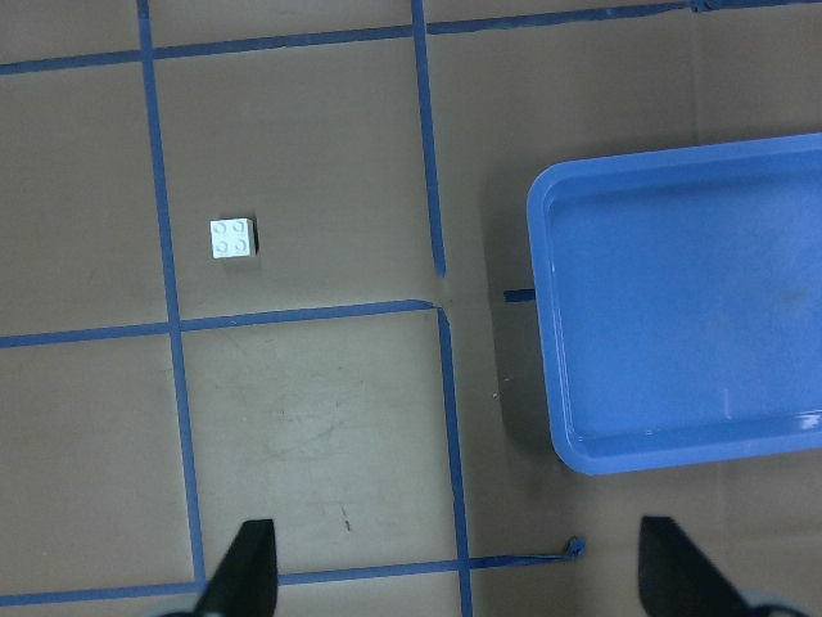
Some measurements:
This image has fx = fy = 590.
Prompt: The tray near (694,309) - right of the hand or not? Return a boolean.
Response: true

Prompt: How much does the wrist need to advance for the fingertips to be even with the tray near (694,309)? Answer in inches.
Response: 14.7 in

